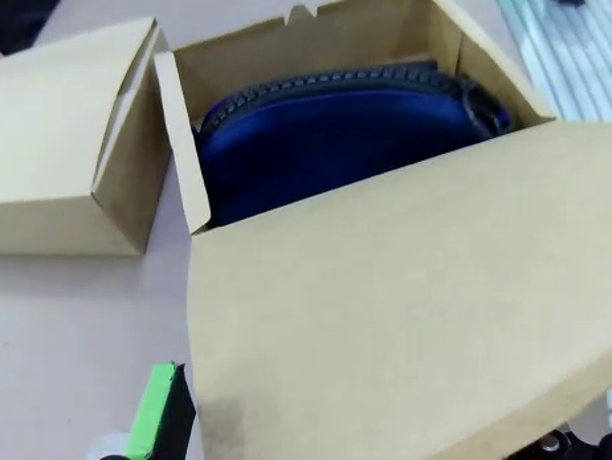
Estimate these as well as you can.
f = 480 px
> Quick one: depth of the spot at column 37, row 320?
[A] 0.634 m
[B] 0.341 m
[B] 0.341 m
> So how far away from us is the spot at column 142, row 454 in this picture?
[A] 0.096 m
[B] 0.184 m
[A] 0.096 m
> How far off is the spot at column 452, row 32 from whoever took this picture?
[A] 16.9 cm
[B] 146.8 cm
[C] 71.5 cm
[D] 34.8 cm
[D] 34.8 cm
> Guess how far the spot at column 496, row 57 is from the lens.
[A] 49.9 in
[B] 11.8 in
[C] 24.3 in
[B] 11.8 in
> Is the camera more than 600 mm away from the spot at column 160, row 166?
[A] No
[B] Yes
[A] No
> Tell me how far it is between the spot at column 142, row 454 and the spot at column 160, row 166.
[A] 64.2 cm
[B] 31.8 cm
[B] 31.8 cm
